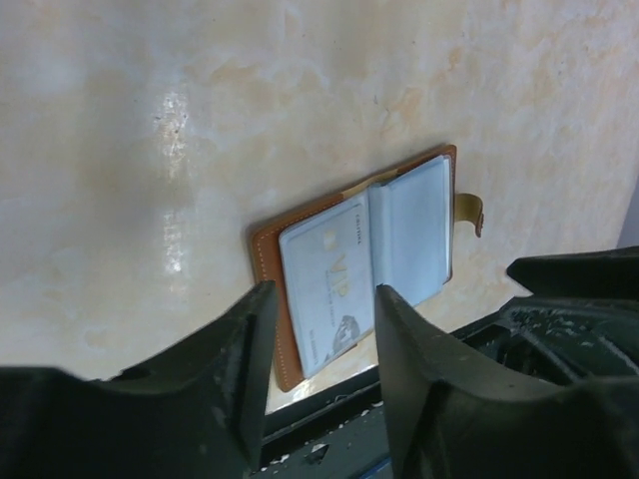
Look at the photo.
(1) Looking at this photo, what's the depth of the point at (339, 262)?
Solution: Approx. 9.3 in.
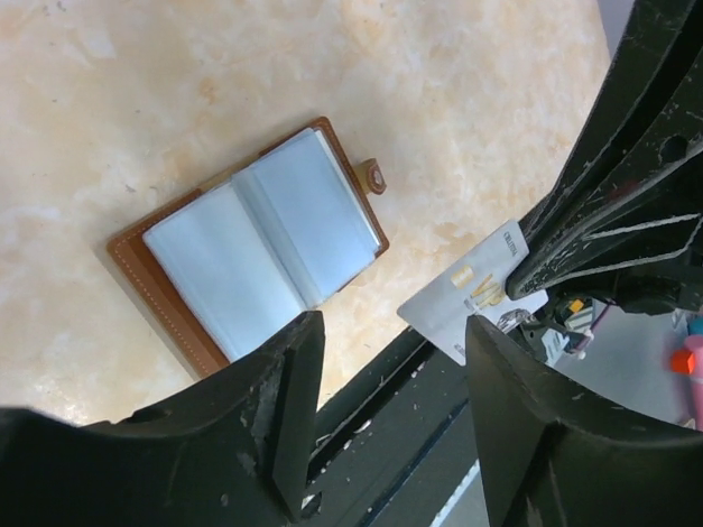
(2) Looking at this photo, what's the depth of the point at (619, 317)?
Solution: Approx. 23.7 in.
